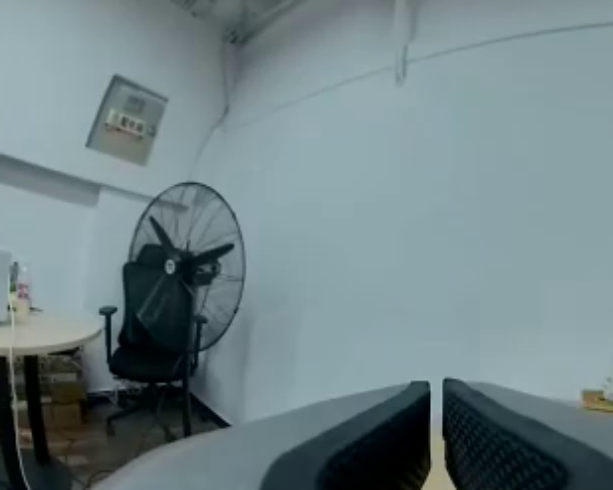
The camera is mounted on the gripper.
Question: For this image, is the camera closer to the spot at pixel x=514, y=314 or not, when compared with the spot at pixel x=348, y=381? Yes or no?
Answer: yes

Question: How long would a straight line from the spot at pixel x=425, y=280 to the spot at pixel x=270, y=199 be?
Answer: Around 104.8 cm, point to point.

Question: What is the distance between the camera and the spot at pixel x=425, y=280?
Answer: 99.5 cm, roughly.

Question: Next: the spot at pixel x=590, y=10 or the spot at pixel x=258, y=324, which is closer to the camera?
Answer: The closer one is the spot at pixel x=590, y=10.

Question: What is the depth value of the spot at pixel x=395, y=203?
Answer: The spot at pixel x=395, y=203 sits about 113.7 cm away.

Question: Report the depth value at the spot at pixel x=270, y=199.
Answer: 175.2 cm, roughly.

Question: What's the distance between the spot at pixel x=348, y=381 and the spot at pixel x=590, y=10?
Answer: Close to 183.5 cm.

